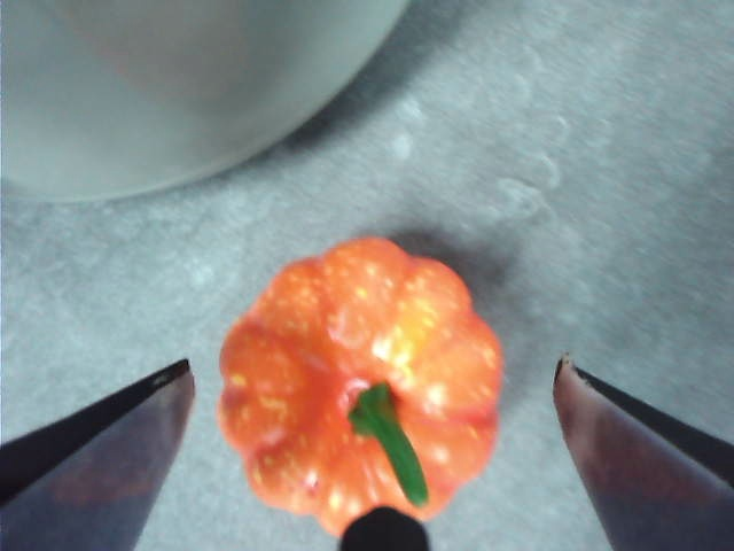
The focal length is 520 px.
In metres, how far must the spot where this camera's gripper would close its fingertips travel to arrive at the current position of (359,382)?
0.005

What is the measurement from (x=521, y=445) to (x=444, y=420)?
0.062 m

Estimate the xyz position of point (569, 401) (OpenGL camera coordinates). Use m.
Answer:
(0.046, -0.031, -0.125)

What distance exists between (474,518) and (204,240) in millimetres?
138

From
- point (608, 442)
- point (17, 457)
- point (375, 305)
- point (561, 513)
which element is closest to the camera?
point (17, 457)

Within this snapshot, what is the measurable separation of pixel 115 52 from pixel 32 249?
0.082 m

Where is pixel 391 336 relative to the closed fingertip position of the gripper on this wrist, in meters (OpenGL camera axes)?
(0.004, 0.009, -0.001)

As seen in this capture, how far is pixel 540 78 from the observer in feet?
0.615

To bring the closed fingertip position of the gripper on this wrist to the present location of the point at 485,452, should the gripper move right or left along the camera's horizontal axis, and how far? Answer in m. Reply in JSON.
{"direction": "right", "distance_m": 0.028}

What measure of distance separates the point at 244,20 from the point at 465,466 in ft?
0.558

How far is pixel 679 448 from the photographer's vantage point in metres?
0.090

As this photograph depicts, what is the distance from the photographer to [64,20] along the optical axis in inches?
7.85

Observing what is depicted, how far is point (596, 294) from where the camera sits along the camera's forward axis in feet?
0.591

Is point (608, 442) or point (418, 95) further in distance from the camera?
point (418, 95)

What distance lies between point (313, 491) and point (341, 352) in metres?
0.036

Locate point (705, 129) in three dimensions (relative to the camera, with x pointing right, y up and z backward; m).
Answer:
(0.115, 0.050, -0.181)

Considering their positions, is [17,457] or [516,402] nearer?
[17,457]

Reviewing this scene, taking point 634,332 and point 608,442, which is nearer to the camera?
point 608,442

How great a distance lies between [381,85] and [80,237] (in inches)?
5.02

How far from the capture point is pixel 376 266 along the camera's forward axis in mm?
141

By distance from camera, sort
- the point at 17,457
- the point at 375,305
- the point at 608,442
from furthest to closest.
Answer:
the point at 375,305
the point at 608,442
the point at 17,457

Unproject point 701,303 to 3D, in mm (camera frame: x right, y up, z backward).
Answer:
(111, -10, -177)

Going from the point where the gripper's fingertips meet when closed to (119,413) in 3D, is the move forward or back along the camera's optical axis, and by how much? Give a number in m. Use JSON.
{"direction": "back", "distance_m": 0.036}

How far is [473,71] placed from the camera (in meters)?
0.190

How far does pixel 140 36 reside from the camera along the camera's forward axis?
19.5 centimetres

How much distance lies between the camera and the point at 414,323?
5.33 inches

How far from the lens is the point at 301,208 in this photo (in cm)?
19.2
